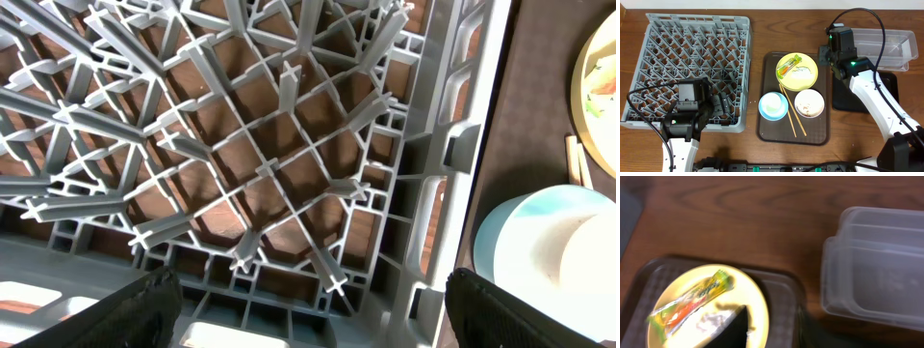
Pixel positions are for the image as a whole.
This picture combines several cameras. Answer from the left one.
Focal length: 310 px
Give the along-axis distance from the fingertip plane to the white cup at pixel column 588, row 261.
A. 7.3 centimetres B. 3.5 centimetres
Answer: A
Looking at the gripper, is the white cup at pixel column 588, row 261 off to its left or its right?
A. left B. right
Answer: B
